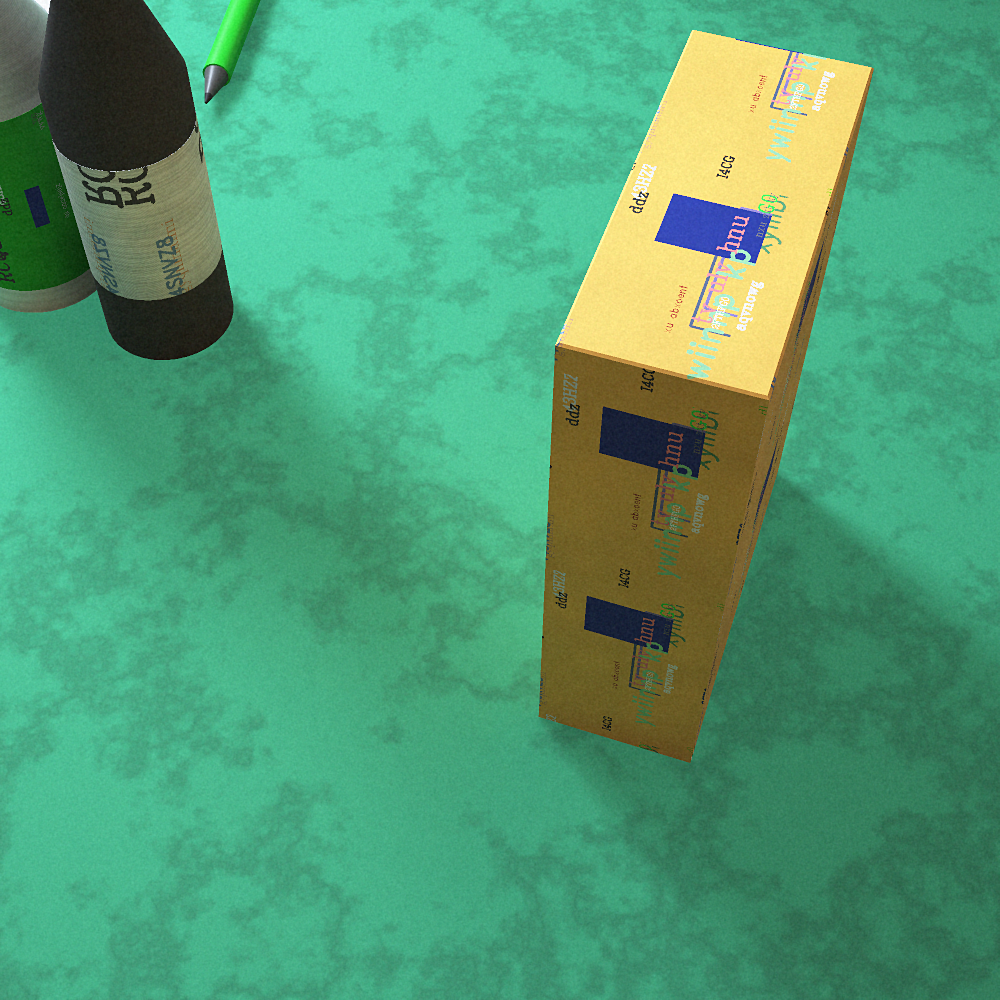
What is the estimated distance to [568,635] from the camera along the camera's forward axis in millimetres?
555

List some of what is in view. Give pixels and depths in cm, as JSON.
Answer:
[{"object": "box", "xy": [687, 383], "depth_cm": 43.0}]

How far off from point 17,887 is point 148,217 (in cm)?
27.6

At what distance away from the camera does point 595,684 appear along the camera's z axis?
1.889 ft

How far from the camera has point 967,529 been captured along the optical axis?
0.665m

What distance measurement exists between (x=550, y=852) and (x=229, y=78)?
0.470 meters

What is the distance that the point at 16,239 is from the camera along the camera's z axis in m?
0.702

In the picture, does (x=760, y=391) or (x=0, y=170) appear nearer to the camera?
(x=760, y=391)

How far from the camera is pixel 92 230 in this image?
2.177ft

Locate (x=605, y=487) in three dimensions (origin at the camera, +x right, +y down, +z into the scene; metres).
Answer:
(0.033, -0.004, 0.480)

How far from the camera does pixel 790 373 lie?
0.520 meters

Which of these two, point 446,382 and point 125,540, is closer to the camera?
point 125,540

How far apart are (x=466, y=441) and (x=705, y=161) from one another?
0.788 feet

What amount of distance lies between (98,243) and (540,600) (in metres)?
0.245

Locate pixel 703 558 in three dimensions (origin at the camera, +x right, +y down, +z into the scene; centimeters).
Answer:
(6.5, 1.9, 49.2)

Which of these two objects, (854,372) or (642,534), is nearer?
(642,534)

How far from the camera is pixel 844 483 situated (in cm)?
68.0

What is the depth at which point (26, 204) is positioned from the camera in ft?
2.257
